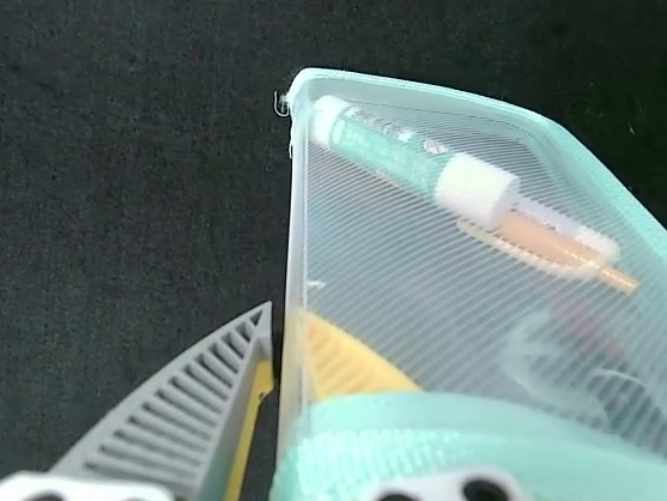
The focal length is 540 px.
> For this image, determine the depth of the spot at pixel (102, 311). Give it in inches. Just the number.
9.8
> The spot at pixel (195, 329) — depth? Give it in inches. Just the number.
10.0
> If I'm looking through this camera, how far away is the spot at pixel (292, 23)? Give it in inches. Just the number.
9.0
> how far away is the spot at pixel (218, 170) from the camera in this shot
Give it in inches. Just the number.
9.4
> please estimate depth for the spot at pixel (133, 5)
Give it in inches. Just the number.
8.8
